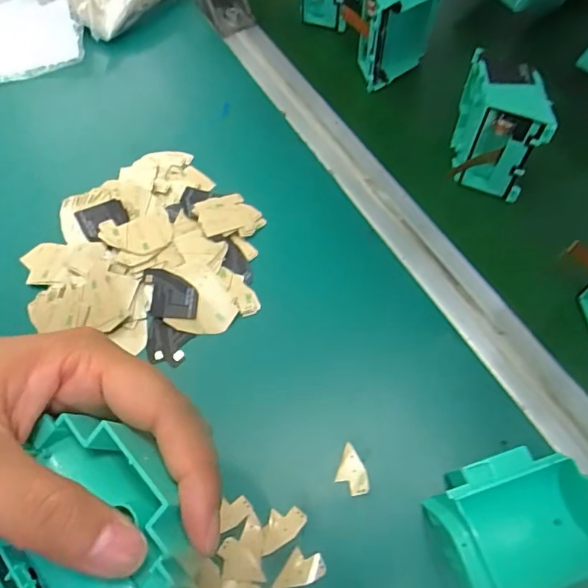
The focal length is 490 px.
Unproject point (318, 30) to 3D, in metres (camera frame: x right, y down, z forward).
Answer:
(0.023, -0.248, 0.465)

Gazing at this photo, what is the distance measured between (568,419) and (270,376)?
19.3 cm

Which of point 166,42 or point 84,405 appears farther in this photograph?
point 166,42

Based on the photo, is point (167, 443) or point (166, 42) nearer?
point (167, 443)

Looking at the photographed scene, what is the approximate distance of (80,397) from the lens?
17.0 cm

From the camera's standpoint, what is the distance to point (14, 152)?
1.414 ft

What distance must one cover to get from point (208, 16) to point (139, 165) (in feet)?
0.602

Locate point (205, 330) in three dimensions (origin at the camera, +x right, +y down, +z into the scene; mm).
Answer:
(-55, 23, 309)

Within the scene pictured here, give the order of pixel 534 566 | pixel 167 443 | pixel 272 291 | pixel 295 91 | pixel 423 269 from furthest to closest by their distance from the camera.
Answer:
pixel 295 91 > pixel 272 291 > pixel 423 269 > pixel 534 566 > pixel 167 443

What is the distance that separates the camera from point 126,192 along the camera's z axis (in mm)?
351

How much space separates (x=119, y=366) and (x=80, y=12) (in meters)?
0.407

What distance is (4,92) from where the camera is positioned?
42.5 cm

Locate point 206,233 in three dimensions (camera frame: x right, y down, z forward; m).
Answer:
(-0.059, -0.041, 0.334)

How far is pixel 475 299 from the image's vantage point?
0.319 meters

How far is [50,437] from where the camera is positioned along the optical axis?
0.168 m

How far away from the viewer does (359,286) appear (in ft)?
1.148

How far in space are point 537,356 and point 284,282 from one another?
17.6 cm

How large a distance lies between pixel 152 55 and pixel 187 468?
1.334 feet

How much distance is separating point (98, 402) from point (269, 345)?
0.206m

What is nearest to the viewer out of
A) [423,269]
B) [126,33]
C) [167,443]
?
[167,443]

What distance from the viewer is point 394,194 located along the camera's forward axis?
0.362m

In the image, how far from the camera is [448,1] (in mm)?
463

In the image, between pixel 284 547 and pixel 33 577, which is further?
pixel 284 547
